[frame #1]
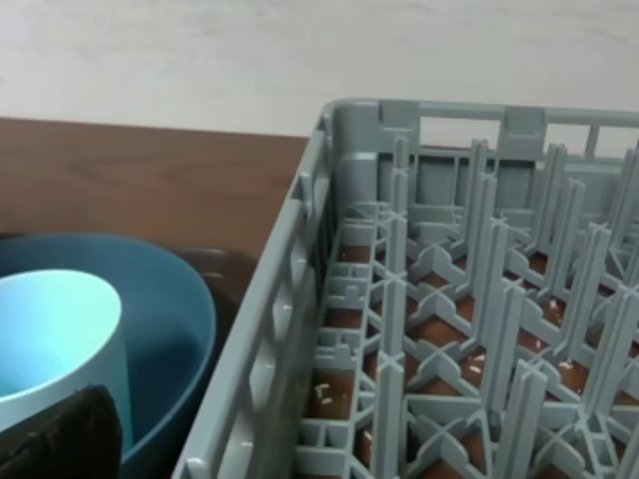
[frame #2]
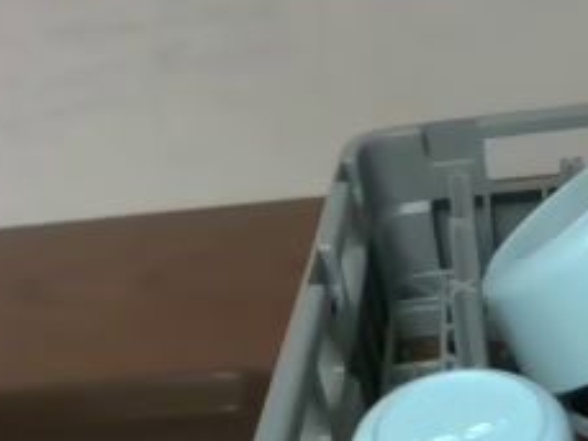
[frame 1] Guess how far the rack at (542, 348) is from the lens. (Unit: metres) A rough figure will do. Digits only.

0.34

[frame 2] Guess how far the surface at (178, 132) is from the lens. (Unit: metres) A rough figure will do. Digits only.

0.64

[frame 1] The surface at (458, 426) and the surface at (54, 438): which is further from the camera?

surface at (458, 426)

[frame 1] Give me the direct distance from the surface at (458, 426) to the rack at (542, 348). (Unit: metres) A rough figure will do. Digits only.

0.09

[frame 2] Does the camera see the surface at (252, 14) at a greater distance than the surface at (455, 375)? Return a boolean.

true

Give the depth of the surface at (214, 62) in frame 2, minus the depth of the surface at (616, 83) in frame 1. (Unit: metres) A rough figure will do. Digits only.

0.09

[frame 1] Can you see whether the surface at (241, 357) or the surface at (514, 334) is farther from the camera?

surface at (514, 334)

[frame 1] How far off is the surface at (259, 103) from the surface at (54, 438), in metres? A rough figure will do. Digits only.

0.55

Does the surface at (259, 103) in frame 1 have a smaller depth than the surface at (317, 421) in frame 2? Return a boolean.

false

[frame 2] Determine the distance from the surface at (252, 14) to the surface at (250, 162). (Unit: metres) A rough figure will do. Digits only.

0.11

